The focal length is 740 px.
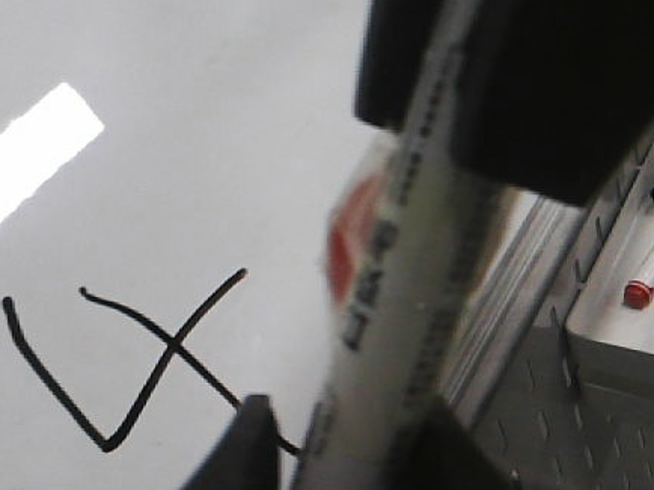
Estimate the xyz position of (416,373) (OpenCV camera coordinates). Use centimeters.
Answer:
(1.2, 1.7, 9.6)

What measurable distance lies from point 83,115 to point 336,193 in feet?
0.287

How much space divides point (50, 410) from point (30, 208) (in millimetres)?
61

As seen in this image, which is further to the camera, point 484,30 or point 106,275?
point 106,275

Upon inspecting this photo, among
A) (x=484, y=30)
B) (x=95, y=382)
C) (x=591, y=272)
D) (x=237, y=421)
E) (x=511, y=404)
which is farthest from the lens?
(x=591, y=272)

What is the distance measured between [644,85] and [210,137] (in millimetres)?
192

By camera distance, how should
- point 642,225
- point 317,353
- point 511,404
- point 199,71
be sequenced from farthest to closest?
1. point 642,225
2. point 511,404
3. point 199,71
4. point 317,353

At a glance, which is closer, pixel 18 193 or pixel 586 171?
pixel 586 171

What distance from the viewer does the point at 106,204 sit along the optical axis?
0.761 feet

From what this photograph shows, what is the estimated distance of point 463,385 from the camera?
24.1cm

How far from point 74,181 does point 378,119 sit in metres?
0.160

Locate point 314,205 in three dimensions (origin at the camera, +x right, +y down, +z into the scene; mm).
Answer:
(-4, -13, 255)

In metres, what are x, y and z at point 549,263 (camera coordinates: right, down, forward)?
(0.082, 0.007, 0.274)

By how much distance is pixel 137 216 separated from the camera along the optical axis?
23.3 centimetres

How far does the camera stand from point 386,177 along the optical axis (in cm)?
9.2

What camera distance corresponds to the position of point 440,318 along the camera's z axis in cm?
9.2

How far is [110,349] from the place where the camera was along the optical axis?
0.213 metres

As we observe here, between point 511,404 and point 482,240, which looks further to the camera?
point 511,404

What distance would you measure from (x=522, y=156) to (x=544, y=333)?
0.356m

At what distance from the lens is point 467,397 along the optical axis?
0.238 m

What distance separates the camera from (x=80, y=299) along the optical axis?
0.710ft

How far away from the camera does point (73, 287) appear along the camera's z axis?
217mm

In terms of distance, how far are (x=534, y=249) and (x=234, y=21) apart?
0.142 m
